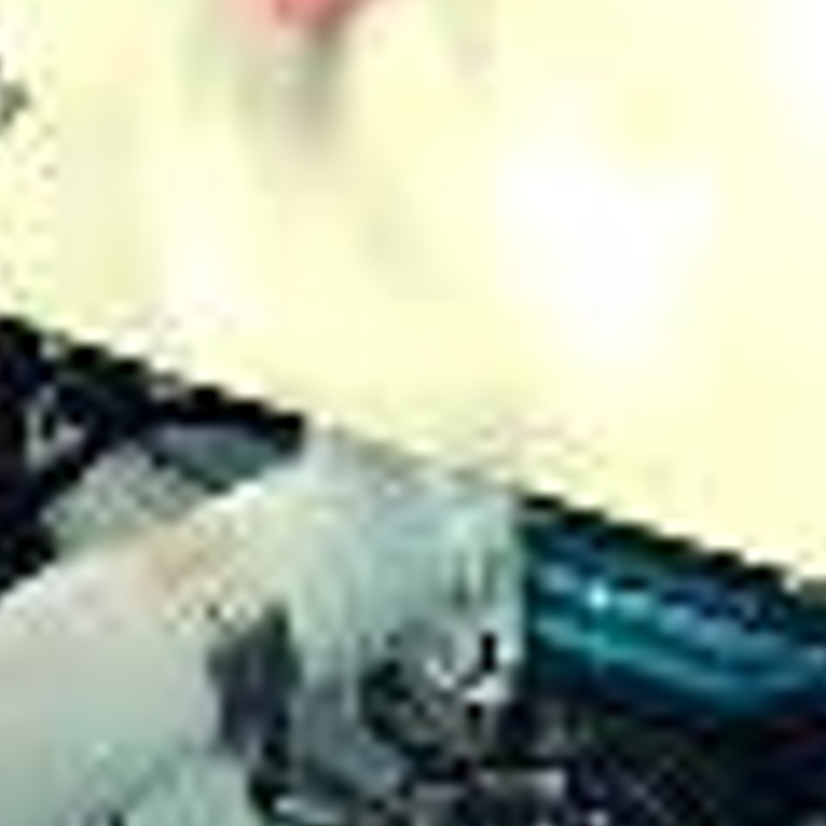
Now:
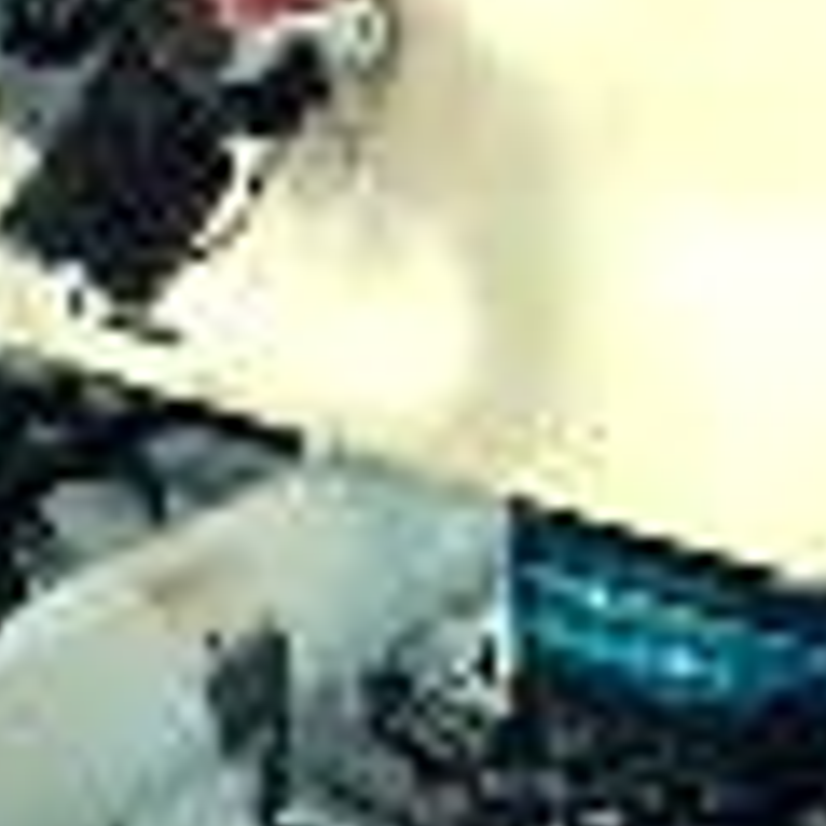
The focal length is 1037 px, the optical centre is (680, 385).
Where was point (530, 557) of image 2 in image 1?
[536, 553]
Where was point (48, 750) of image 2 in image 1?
[45, 730]
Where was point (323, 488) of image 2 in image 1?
[328, 476]
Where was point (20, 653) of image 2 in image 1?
[18, 630]
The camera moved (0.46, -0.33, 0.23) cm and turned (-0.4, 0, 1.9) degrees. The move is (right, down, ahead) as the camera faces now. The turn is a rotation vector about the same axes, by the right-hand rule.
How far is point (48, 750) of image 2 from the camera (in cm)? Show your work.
Match in image 1: (45, 730)
Lens distortion: too large to triangulate
Estimated depth ~ 31.0 cm
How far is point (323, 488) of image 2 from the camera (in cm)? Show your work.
Match in image 1: (328, 476)
Lens distortion: too large to triangulate
Estimated depth ~ 45.2 cm
